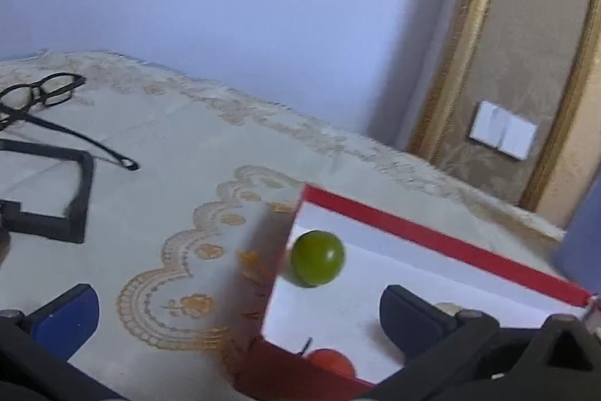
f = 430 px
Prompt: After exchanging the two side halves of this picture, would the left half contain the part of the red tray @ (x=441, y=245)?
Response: yes

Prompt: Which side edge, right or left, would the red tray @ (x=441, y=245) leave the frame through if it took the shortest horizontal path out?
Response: right

